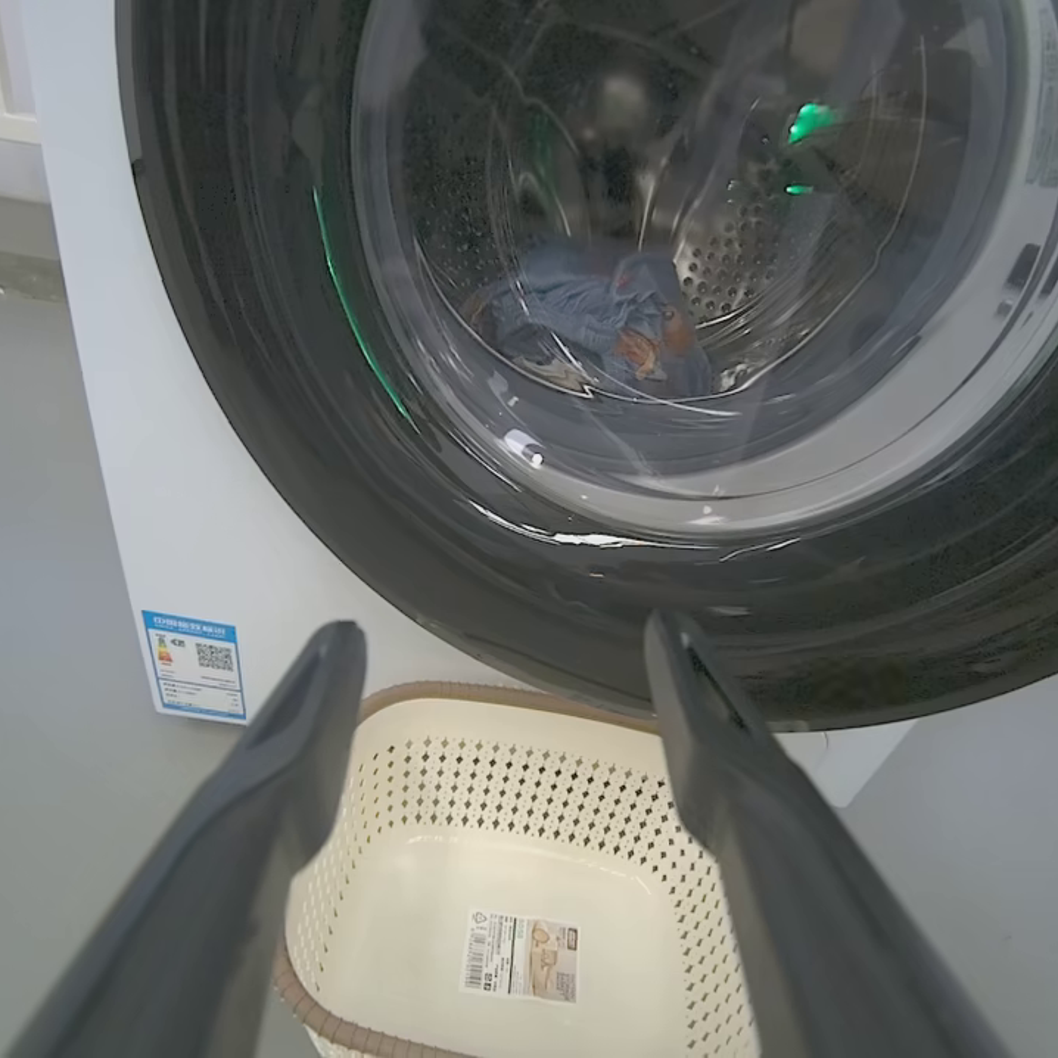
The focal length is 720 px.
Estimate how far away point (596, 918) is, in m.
0.483
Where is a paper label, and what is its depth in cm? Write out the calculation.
Location: (519, 949)
Opposite edges: (465, 950), (576, 962)
Size in the image = sqrt((576 - 465)^2 + (962 - 950)^2) = 112 px
True size: about 7.2 cm
Depth = focal length * true size / size in the image = 720 * 7.2 / 112 = 46.3 cm
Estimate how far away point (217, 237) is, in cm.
29.7
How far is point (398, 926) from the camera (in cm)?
45.9
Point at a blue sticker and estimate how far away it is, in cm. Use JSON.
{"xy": [192, 643], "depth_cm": 48.3}
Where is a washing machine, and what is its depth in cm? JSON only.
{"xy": [840, 323], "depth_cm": 37.8}
